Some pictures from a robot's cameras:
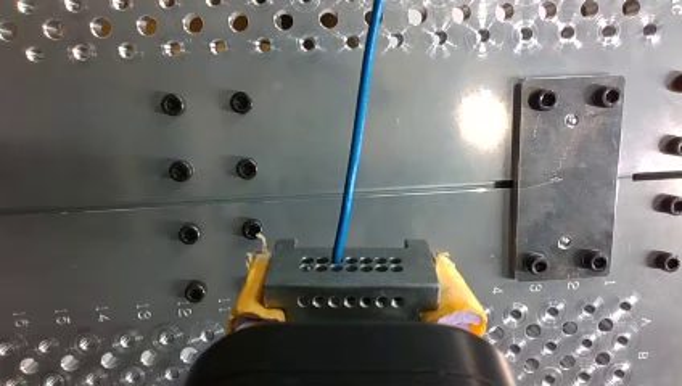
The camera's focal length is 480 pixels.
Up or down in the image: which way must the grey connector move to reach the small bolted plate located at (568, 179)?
Up.
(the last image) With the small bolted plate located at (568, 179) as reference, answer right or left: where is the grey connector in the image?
Left.
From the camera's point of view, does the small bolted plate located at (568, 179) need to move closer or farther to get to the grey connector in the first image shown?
Closer.
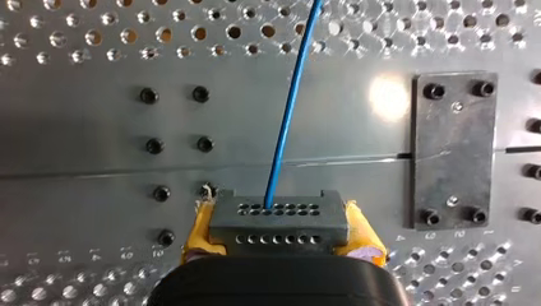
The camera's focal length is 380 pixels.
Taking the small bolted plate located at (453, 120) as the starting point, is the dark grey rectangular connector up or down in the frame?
Down.
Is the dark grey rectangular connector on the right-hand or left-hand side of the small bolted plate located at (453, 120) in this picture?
Left.
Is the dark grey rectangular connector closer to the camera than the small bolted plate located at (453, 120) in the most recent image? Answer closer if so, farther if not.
Closer.
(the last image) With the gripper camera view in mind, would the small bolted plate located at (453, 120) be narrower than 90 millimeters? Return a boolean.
True
